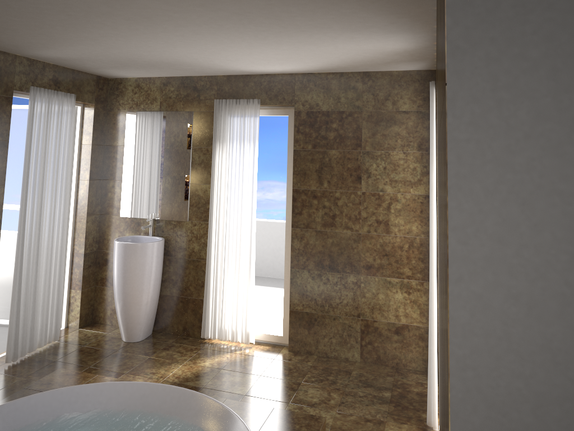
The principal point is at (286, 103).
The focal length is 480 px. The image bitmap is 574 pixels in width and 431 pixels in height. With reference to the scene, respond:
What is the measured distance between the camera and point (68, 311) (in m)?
4.76

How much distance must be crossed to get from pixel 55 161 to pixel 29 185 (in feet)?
1.09

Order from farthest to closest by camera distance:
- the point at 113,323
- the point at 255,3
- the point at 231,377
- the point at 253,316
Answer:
the point at 113,323
the point at 253,316
the point at 231,377
the point at 255,3

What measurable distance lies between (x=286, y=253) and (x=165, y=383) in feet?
4.70

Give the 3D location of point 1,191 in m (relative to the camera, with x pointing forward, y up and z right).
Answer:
(3.89, -0.70, -2.29)

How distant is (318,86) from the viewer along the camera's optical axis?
14.7 ft

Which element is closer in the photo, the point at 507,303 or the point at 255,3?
the point at 507,303

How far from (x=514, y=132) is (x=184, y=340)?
4705mm

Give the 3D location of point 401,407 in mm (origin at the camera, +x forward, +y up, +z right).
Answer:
(3373, -2112, 798)

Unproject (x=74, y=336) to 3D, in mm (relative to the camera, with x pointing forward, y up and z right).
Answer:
(4501, -2163, -1977)

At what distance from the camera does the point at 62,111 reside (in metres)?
4.47

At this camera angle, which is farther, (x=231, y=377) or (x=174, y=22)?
(x=231, y=377)

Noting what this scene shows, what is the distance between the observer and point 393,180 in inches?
165

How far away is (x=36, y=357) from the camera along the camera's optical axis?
4.03m

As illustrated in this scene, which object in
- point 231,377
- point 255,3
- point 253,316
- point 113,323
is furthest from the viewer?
point 113,323

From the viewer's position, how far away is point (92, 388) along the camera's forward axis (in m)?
3.14

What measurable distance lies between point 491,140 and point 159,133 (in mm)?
4694

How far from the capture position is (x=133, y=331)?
4390mm

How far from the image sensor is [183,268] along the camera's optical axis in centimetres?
468

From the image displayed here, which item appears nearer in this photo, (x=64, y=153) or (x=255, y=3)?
(x=255, y=3)

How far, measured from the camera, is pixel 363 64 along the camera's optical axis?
4077 mm

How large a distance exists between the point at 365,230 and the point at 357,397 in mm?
1256

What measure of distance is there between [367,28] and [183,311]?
3.31m
